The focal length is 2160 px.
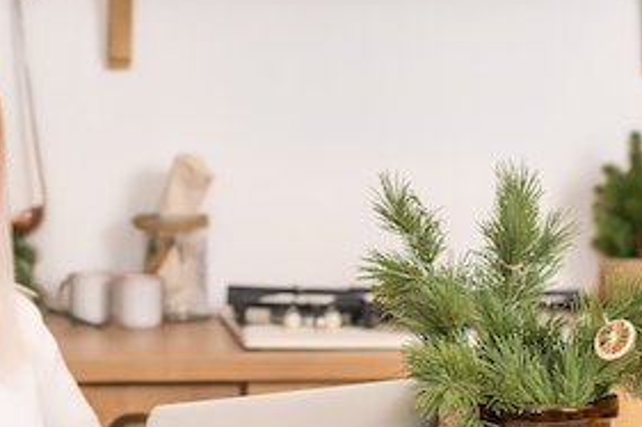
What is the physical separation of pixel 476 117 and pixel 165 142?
55cm

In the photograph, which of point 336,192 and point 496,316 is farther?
point 336,192

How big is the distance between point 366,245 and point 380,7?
418 millimetres

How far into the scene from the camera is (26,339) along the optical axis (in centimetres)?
223

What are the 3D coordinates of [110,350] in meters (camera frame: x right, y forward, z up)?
(-0.31, 3.21, -0.20)

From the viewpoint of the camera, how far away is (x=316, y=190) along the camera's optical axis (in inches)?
149

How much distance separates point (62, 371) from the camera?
7.46ft

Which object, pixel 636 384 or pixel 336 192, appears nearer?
pixel 636 384

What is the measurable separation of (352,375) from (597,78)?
929 millimetres

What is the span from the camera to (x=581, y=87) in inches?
151

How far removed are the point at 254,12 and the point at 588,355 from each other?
2.05 m

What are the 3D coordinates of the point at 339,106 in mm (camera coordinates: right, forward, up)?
(32, 3790, 188)

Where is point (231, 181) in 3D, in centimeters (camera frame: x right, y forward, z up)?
(-16, 377, 6)

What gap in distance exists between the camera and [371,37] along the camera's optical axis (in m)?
3.79

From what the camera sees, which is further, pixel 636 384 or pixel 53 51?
pixel 53 51

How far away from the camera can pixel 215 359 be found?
3142 mm

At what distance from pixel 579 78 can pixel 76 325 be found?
0.99 metres

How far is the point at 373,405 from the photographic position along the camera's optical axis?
1.75 meters

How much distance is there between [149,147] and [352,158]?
0.36 metres

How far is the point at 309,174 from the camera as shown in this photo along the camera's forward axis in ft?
12.4

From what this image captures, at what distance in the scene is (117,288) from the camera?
3.57 m
